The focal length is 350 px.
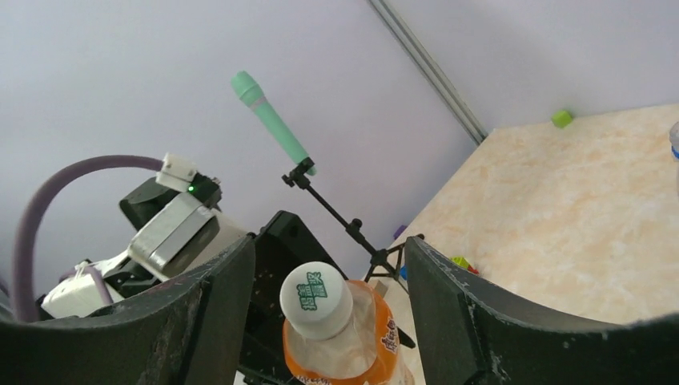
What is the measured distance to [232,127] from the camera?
76.7cm

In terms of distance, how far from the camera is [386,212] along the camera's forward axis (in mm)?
899

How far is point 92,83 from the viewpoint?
2.231 ft

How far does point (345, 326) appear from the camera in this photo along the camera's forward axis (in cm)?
15.1

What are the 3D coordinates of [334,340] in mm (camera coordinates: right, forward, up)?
(-2, 153, -64)

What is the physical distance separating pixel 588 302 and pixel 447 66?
2.101ft

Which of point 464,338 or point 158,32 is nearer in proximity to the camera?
point 464,338

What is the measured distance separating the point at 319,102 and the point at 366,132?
0.452 ft

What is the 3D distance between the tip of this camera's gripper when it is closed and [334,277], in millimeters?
15

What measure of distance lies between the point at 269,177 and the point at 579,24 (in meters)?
0.65

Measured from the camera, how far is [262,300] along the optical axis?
0.780 feet

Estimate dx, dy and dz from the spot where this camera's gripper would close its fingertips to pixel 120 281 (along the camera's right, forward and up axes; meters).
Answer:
(-0.204, 0.176, -0.062)

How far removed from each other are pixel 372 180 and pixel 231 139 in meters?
0.35

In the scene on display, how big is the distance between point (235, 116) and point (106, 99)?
0.25 m

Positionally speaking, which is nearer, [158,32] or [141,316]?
[141,316]

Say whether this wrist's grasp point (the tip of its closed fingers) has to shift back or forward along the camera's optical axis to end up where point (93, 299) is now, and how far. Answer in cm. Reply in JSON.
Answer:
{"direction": "forward", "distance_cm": 23.5}

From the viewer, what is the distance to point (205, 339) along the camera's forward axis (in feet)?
0.29

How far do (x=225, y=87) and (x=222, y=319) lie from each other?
74.1 cm

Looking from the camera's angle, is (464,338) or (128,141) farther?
(128,141)

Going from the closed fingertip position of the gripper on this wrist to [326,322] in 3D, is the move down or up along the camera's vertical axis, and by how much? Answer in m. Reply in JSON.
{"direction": "down", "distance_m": 0.032}

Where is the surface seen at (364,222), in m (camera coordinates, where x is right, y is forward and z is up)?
(0.063, 0.883, -0.070)

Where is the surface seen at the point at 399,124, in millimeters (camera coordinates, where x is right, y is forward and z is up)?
(153, 894, 181)

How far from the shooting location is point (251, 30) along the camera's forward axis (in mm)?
766

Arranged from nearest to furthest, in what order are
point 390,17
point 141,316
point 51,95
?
1. point 141,316
2. point 51,95
3. point 390,17

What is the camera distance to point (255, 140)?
78.5cm

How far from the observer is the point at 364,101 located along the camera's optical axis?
2.826ft

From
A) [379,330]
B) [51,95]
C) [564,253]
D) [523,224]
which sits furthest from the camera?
[51,95]
